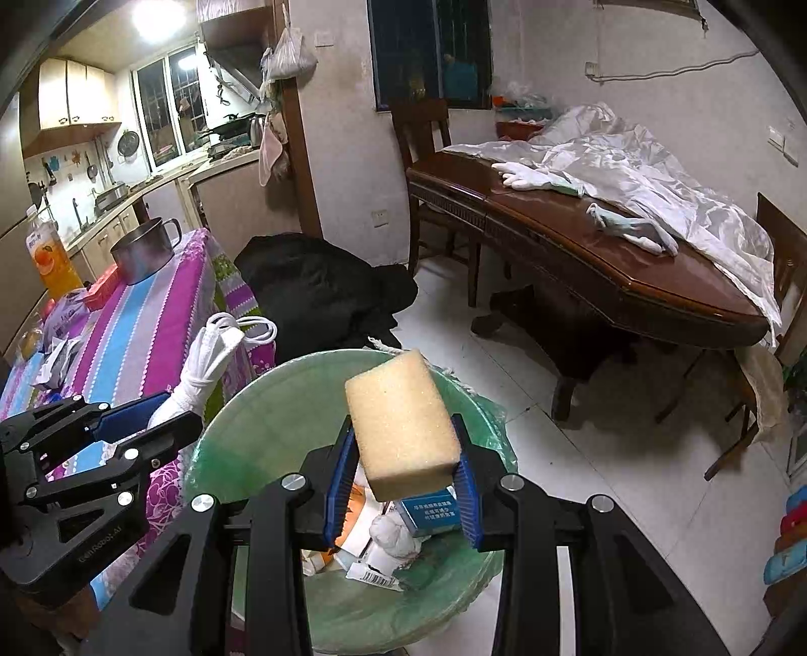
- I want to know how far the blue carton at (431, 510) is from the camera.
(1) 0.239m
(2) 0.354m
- (1)
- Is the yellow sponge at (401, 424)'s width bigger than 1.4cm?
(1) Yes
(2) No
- (1)
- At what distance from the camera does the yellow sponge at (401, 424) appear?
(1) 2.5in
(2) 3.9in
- (2)
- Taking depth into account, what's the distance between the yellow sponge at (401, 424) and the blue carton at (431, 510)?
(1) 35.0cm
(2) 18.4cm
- (2)
